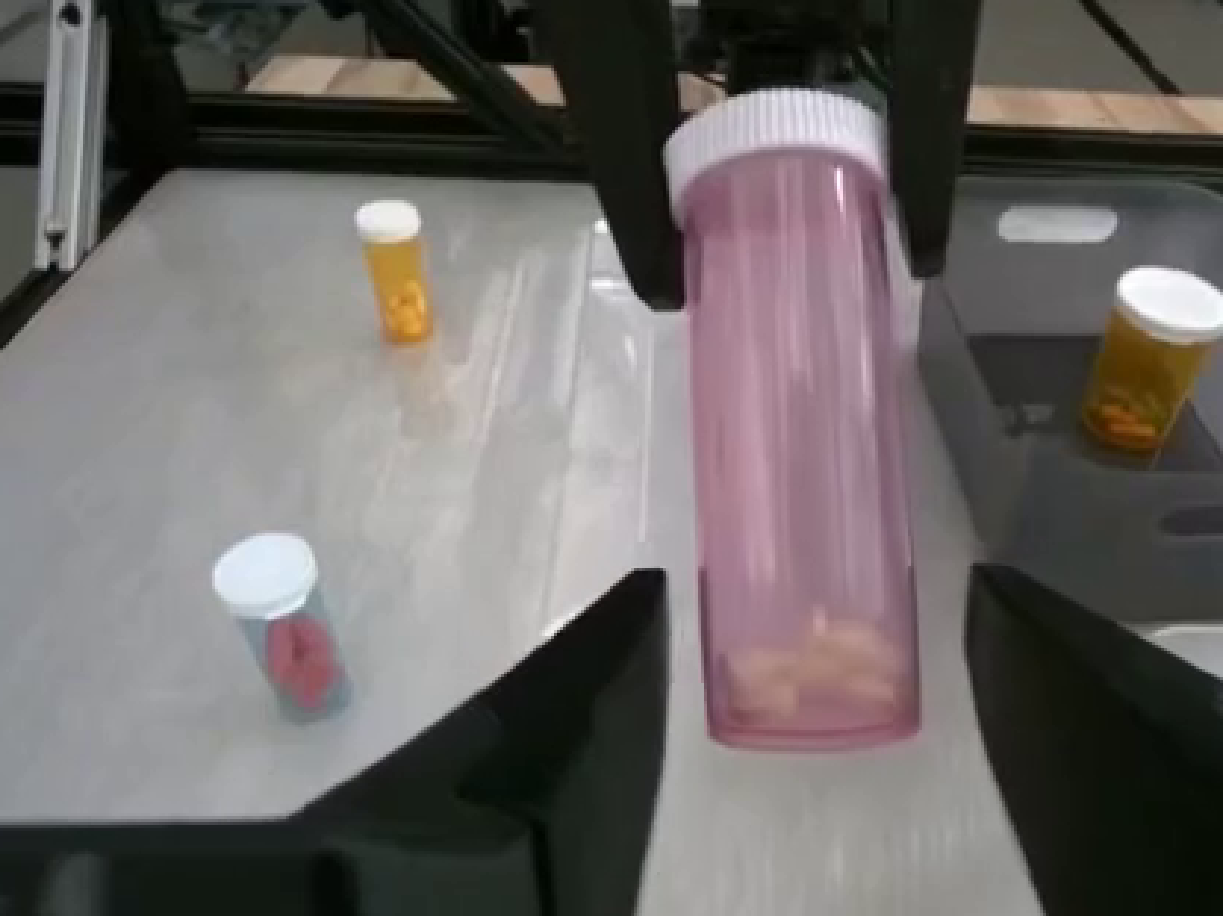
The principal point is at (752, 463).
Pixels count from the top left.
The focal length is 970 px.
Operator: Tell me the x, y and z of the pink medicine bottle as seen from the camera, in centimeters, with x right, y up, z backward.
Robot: (0.3, 2.8, -9.3)
